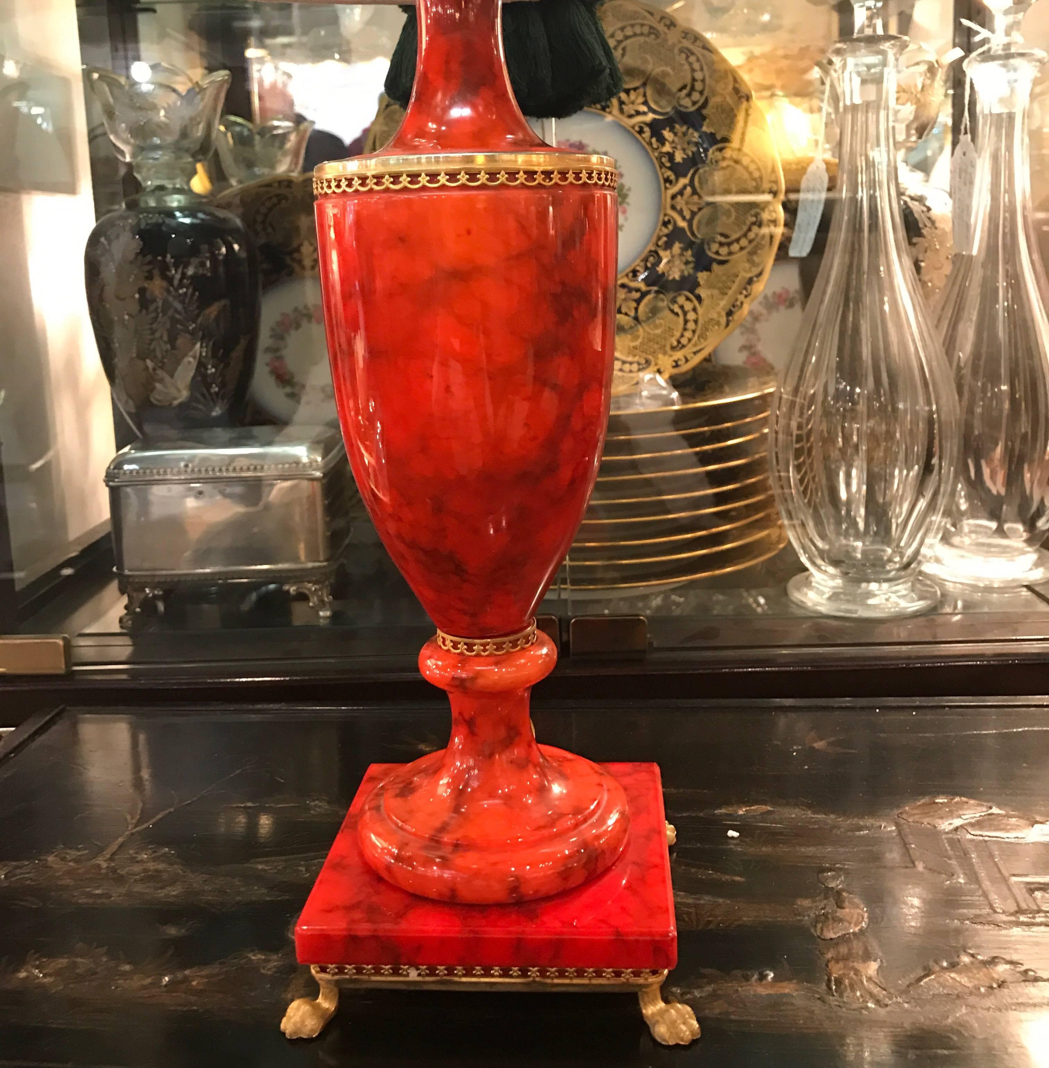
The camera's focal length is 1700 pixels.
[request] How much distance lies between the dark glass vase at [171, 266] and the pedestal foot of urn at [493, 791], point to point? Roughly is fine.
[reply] 0.38 metres
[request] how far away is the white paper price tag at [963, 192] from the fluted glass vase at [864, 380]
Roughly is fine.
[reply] 0.12 metres
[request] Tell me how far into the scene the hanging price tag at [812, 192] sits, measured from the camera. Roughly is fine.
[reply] 0.93 metres
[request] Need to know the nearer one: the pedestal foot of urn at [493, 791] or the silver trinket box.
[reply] the pedestal foot of urn
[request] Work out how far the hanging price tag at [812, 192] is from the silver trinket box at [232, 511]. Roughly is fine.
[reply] 0.37 metres
